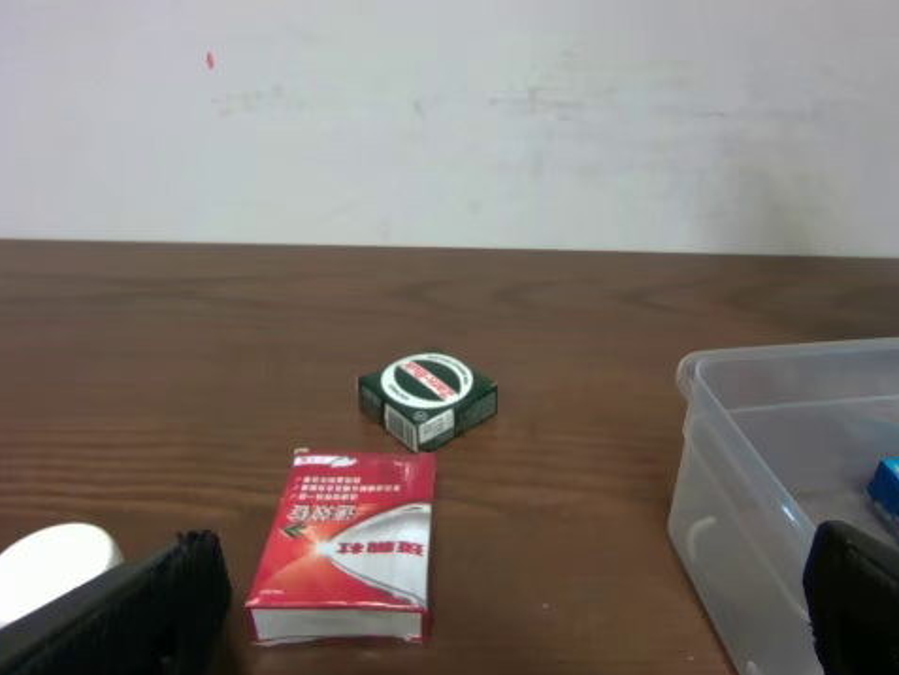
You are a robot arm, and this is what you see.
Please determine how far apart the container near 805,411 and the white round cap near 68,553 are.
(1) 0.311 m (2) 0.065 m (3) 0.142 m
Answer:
1
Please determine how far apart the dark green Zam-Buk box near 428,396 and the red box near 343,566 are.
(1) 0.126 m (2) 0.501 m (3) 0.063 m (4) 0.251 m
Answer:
1
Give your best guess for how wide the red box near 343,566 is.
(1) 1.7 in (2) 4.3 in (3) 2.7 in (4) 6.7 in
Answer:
3
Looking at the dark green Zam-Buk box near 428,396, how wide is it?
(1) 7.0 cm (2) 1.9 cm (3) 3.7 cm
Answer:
1
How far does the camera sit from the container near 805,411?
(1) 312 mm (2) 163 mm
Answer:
1
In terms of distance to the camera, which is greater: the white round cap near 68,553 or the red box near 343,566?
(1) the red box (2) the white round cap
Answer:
1
